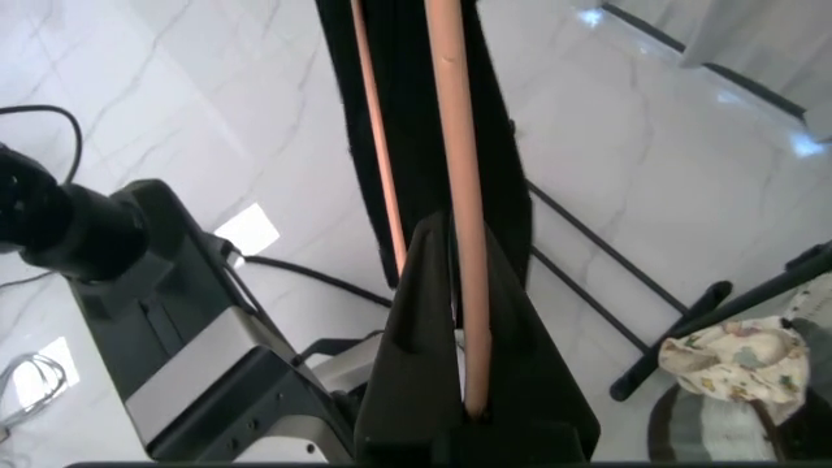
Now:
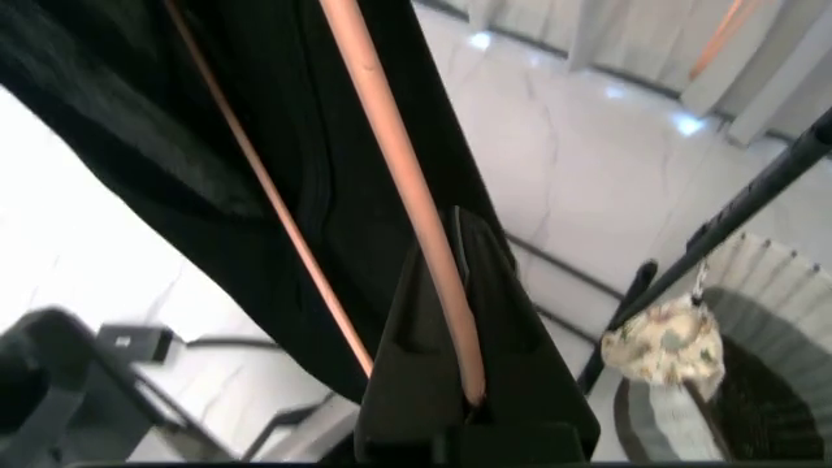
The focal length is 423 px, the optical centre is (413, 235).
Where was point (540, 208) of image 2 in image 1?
[617, 202]
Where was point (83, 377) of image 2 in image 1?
[176, 247]
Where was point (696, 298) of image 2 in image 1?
[786, 321]
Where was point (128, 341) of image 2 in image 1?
hidden
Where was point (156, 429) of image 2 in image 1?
[236, 309]
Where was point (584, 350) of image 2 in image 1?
[632, 353]
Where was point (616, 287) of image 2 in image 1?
[681, 300]
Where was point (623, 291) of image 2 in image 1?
[687, 305]
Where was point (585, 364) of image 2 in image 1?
[629, 368]
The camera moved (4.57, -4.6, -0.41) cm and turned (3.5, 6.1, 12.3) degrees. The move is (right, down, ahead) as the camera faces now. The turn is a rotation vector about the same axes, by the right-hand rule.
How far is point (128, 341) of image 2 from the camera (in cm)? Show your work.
Same point in image 1: hidden, so can't triangulate
Depth ≈ 117.7 cm
